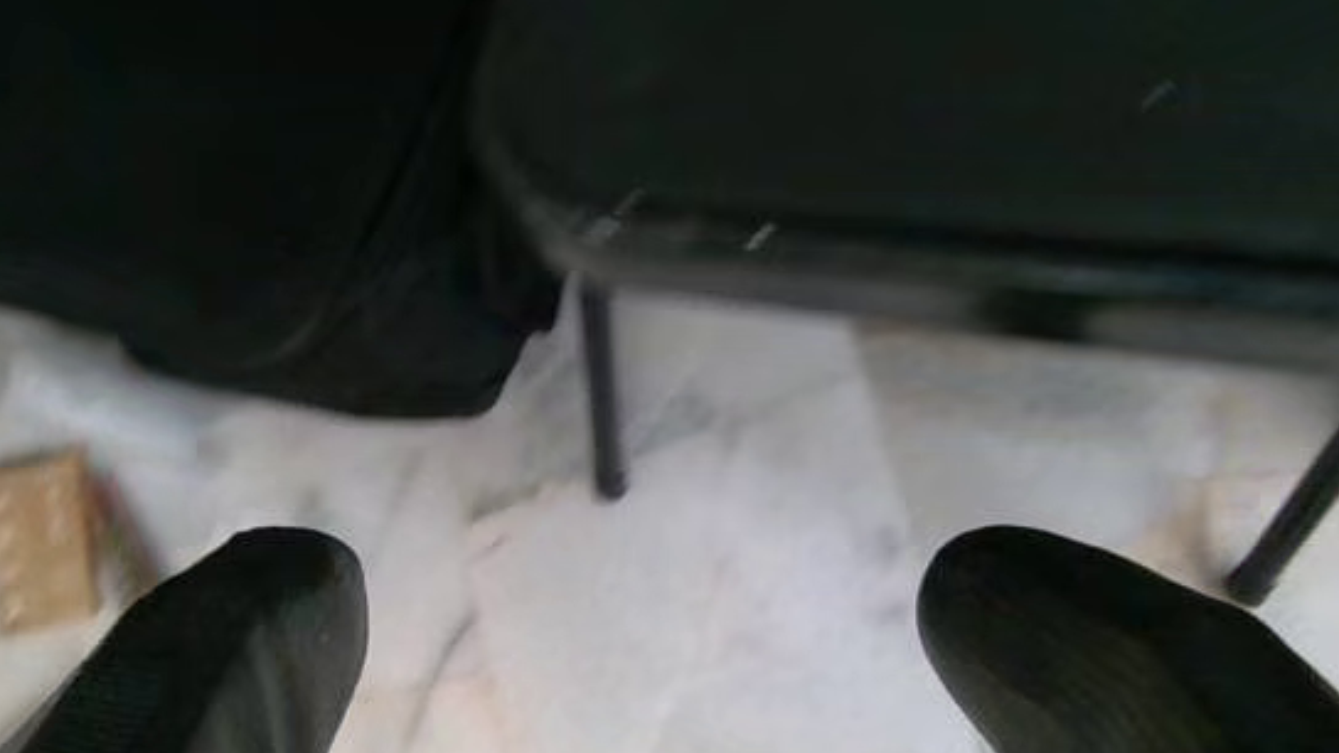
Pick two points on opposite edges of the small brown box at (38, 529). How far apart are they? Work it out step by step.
True span ~ 13.7 cm
Endpoints: (33, 461), (46, 625)
Span in pixels = sqrt((46 - 33)**2 + (625 - 461)**2) = 165 px
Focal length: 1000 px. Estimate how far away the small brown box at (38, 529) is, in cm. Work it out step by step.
Depth = focal length * true span / span in pixels = 1000 * 13.7 / 165 = 83.0 cm
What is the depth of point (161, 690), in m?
0.066
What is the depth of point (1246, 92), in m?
0.267
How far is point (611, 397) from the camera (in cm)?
63.8
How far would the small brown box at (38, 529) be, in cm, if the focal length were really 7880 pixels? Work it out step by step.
Depth = focal length * true span / span in pixels = 7880 * 13.7 / 165 = 654.3 cm
